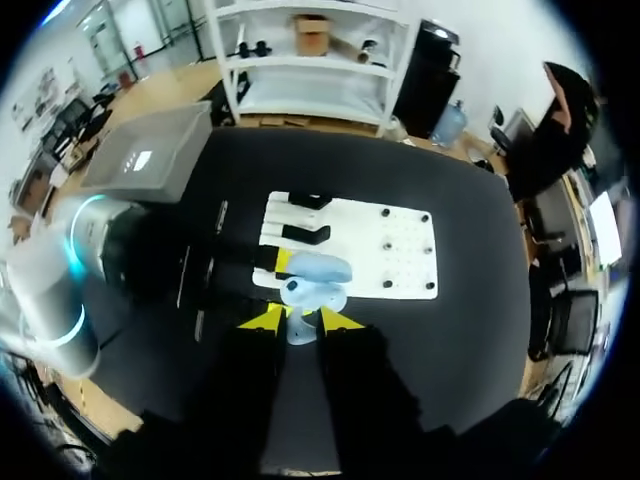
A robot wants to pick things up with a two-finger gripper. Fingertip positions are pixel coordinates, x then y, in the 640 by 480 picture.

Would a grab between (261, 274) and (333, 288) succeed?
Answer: No

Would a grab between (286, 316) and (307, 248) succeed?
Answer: Yes

